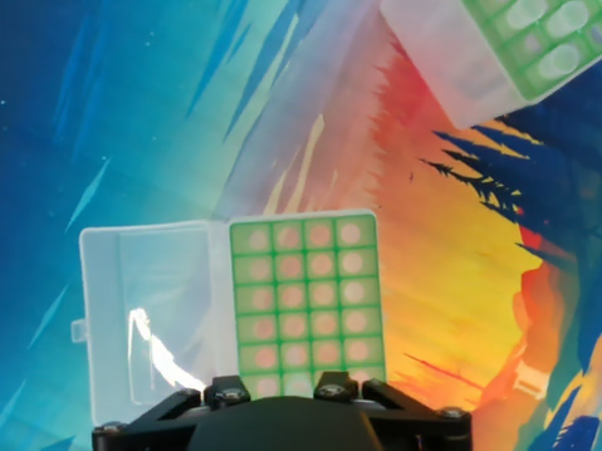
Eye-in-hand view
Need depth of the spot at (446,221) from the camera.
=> Roughly 46.3 centimeters from the viewpoint.
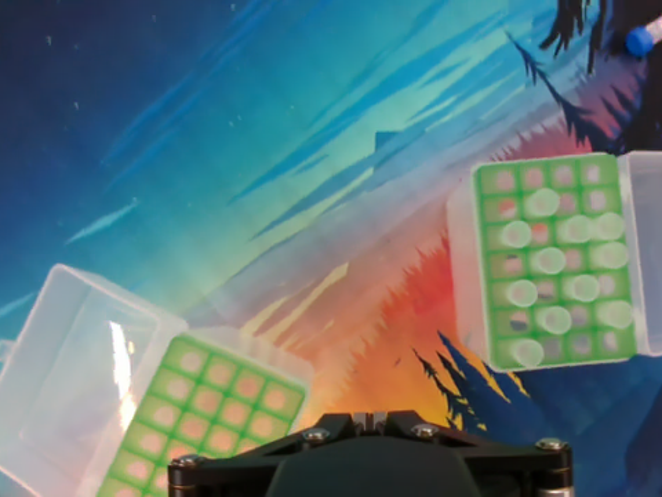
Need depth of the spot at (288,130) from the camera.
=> Roughly 50.8 centimeters from the viewpoint.
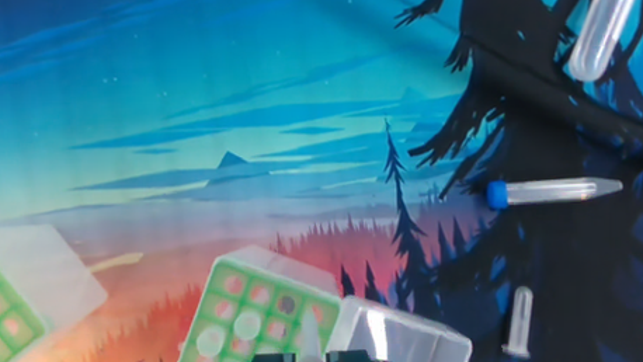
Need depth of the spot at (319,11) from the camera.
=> Roughly 52.8 centimeters from the viewpoint.
